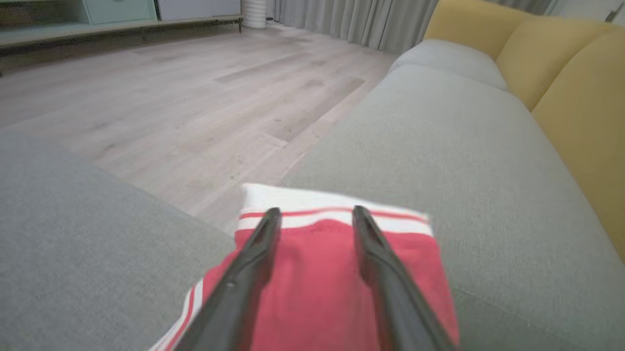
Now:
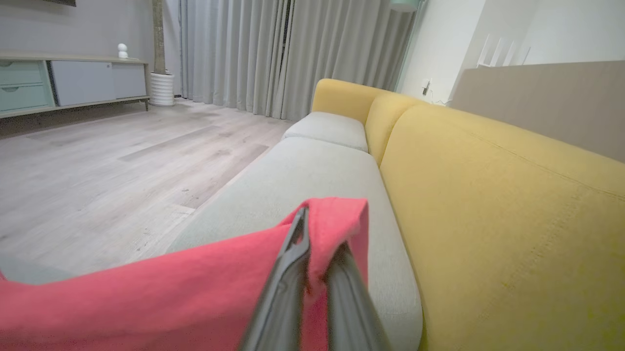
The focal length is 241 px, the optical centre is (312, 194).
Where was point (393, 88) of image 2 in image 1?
[540, 17]
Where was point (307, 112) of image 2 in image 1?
[415, 41]
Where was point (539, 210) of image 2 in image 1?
out of view
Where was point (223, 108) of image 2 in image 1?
[315, 34]
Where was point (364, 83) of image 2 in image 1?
[500, 6]
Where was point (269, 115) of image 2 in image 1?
[366, 44]
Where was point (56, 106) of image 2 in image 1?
[158, 20]
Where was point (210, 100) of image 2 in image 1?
[302, 24]
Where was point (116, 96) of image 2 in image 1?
[212, 13]
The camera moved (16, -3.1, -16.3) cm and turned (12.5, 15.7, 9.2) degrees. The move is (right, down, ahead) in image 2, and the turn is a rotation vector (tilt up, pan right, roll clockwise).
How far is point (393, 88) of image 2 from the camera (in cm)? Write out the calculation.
In image 1: (540, 17)
Lens distortion: too large to triangulate
Depth ~ 311.4 cm
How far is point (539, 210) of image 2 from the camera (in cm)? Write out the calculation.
In image 1: out of view, so can't triangulate
Depth ~ 33.3 cm
